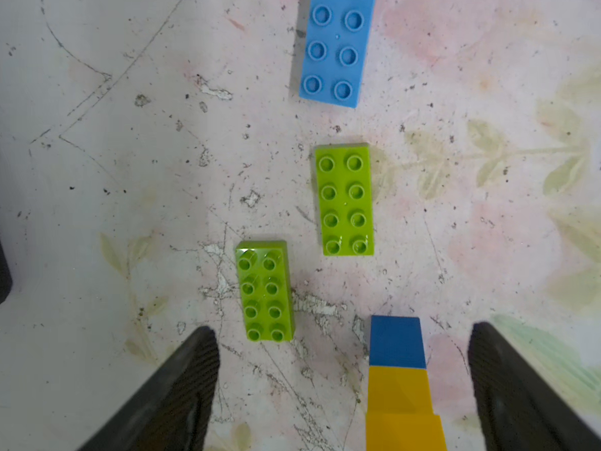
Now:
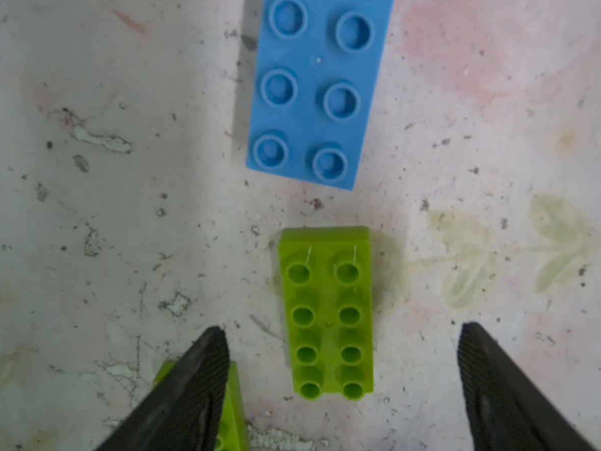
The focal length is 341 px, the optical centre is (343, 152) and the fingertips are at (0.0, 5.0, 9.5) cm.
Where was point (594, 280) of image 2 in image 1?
[514, 178]
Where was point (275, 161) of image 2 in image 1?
[314, 90]
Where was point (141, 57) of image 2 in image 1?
[241, 44]
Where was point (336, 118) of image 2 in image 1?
[346, 64]
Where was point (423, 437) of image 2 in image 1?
[411, 302]
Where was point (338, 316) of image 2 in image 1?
[350, 196]
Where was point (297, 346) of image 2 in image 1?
[325, 217]
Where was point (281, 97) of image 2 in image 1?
[318, 55]
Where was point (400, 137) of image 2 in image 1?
[385, 85]
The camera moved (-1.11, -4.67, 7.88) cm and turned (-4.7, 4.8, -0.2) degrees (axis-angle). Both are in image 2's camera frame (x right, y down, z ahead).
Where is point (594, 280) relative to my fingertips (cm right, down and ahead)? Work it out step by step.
In image 1: (514, 178)
Lens distortion: small
With the camera's turn undone = (514, 178) rotated by (4.7, -4.8, 0.2) degrees = (479, 150)
Parallax in y = 150 - 280 = -130 px
Pixels from centre = 150 - 152 = -2 px
Depth = (focal length × move down - pixels from centre × move ahead) / parallax = (341 × (-4.67) - (-2) × 7.88) / (-130) = (-1592.47 - (-15.76)) / (-130) = -1576.71 / (-130) = 12.1 cm
Right of the camera ≈ 8.9 cm
Down from the camera ≈ 4.3 cm
Offset = (right, down, depth) - fingertips = (8.9, 4.3, 12.1) - (0.0, 5.0, 9.5) = (8.9, -0.7, 2.6) cm
Between the fingers? no
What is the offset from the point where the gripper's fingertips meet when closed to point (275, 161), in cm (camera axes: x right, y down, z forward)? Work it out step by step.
In image 1: (314, 90)
Lens distortion: small
With the camera's turn undone = (314, 90) rotated by (4.7, -4.8, 0.2) degrees = (284, 60)
Parallax in y = 60 - 161 = -101 px
Pixels from centre = 60 - 152 = -92 px
Depth = (focal length × move down - pixels from centre × move ahead) / parallax = (341 × (-4.67) - (-92) × 7.88) / (-101) = (-1592.47 - (-724.96)) / (-101) = -867.51 / (-101) = 8.6 cm
Right of the camera = (x - centre x) × depth / focal length = (275 - 343) × 8.6 / 341 = -1.7 cm
Down from the camera = (y - centre y) × depth / focal length = (161 - 152) × 8.6 / 341 = 0.2 cm
Offset = (right, down, depth) - fingertips = (-1.7, 0.2, 8.6) - (0.0, 5.0, 9.5) = (-1.7, -4.8, -0.9) cm
Between the fingers? no
